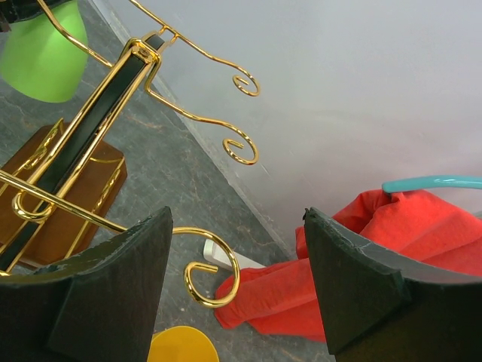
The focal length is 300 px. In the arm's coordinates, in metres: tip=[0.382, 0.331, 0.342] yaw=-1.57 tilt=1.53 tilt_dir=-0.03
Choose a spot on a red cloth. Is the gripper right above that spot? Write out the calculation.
Red cloth: pixel (412, 222)
Going straight down, the gripper lands at: (67, 319)
Gap right in the image ≈ 0.190 m
Gap up in the image ≈ 0.053 m
Image right, in the arm's axes = (cos(yaw), sin(yaw)) = (cos(-1.57), sin(-1.57)) = (0.001, -1.000)
Image up, in the arm's axes = (-sin(yaw), cos(yaw)) = (1.000, 0.001)
Move = gap right · image right + gap up · image up = 0.190 · (0.001, -1.000) + 0.053 · (1.000, 0.001) = (0.053, -0.190) m
New position = tip + move = (0.382, 0.331) + (0.053, -0.190) = (0.435, 0.141) m
Length of the move = √(0.053² + (-0.190)²) = 0.197 m
Lined up (within 0.02 m)? 0.197 ≥ 0.02, so no
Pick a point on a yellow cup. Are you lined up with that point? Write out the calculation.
Yellow cup: pixel (183, 343)
Going straight down, the gripper lands at: (67, 319)
Gap right in the image ≈ 0.089 m
Gap up in the image ≈ -0.030 m
Image right, in the arm's axes = (cos(yaw), sin(yaw)) = (cos(-1.57), sin(-1.57)) = (0.001, -1.000)
Image up, in the arm's axes = (-sin(yaw), cos(yaw)) = (1.000, 0.001)
Move = gap right · image right + gap up · image up = 0.089 · (0.001, -1.000) + (-0.030) · (1.000, 0.001) = (-0.030, -0.089) m
New position = tip + move = (0.382, 0.331) + (-0.030, -0.089) = (0.352, 0.242) m
Length of the move = √((-0.030)² + (-0.089)²) = 0.094 m
Lined up (within 0.02 m)? 0.094 ≥ 0.02, so no
